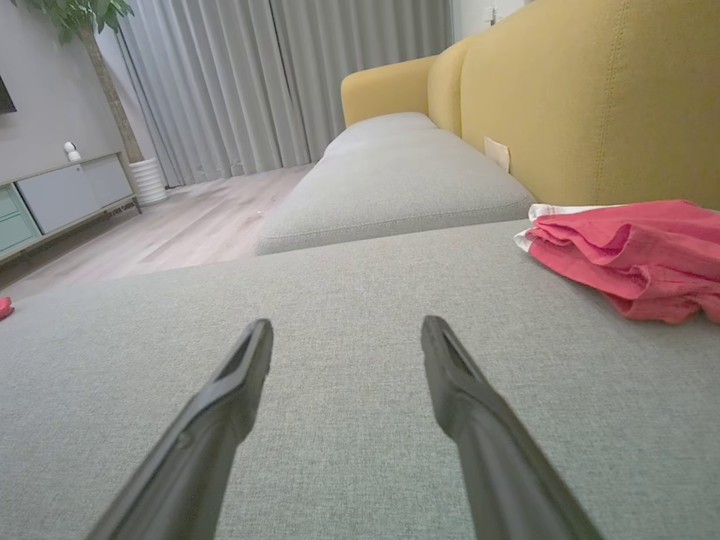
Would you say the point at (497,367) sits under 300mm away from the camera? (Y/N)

Y

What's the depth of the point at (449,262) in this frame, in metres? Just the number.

0.370

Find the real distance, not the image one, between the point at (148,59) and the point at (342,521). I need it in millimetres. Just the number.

4459

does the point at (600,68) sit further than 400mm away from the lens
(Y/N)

Y

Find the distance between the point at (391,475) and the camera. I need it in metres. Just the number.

0.183

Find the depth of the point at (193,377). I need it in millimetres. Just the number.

267

